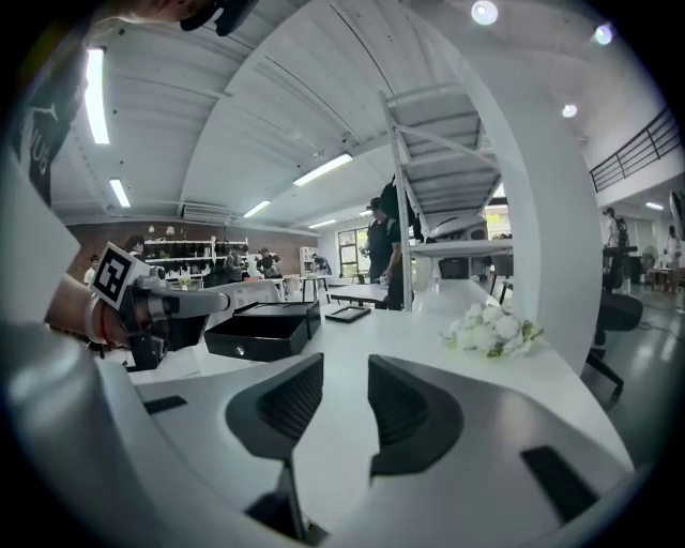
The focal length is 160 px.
Q: Tell me: the surface at (282, 179) or the surface at (459, 263), which is nearer the camera?
A: The surface at (459, 263)
Q: Which is farther away in this picture, the surface at (390, 172) or the surface at (468, 147)?
A: The surface at (390, 172)
Q: Checking: how far is the surface at (304, 212) from my camera right now?
A: Approximately 5.1 m
Q: Tell me which of the surface at (339, 183) and the surface at (236, 152) sits nearer to the lens.
A: The surface at (236, 152)
Q: How far apart, point to point, are the surface at (339, 183) and the surface at (236, 152)?
A: Approximately 2.3 m
